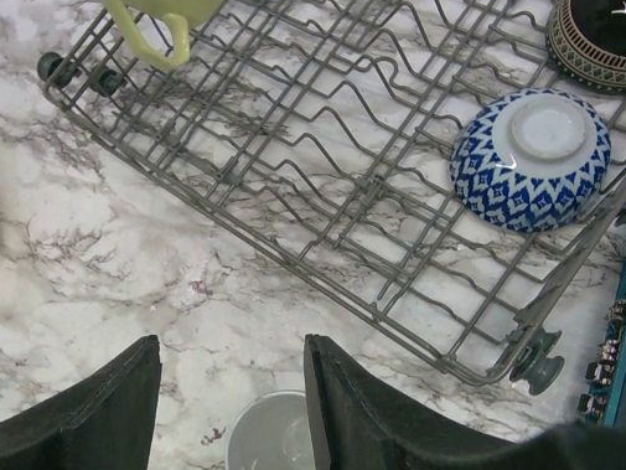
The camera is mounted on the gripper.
If the robot picked up the rack at x=321, y=99, would it need to carry it left or right to reach the blue-white patterned bowl at x=531, y=159?
(A) left
(B) right
Answer: B
Is the measured width of the blue-white patterned bowl at x=531, y=159 above 7 cm?
(A) No
(B) Yes
Answer: B
